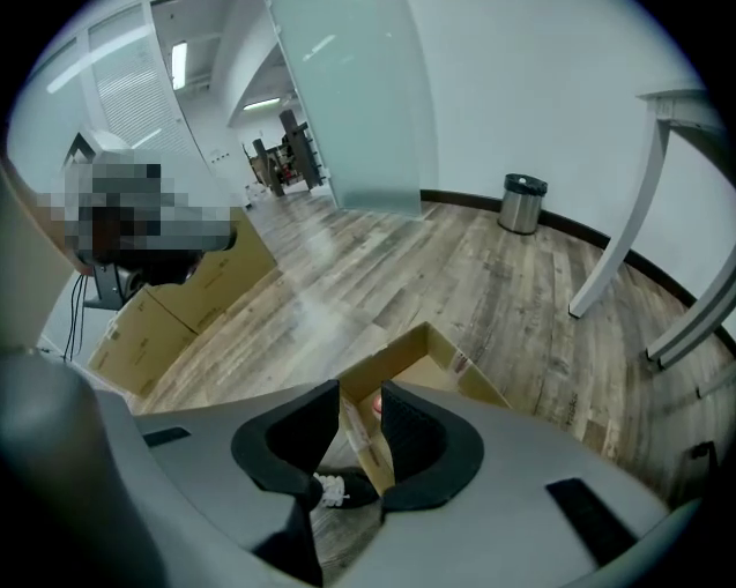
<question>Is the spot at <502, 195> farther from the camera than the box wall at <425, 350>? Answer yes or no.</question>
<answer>Yes.</answer>
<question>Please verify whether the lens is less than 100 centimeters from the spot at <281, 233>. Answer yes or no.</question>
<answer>No.</answer>
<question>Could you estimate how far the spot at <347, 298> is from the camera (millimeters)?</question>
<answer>Close to 754 millimeters.</answer>
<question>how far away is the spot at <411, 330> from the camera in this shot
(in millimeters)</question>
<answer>Maybe 412 millimeters.</answer>
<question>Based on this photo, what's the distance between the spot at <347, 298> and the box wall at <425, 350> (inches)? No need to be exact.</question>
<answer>Around 16 inches, point to point.</answer>
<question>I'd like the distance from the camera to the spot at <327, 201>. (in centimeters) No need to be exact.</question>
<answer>Close to 186 centimeters.</answer>
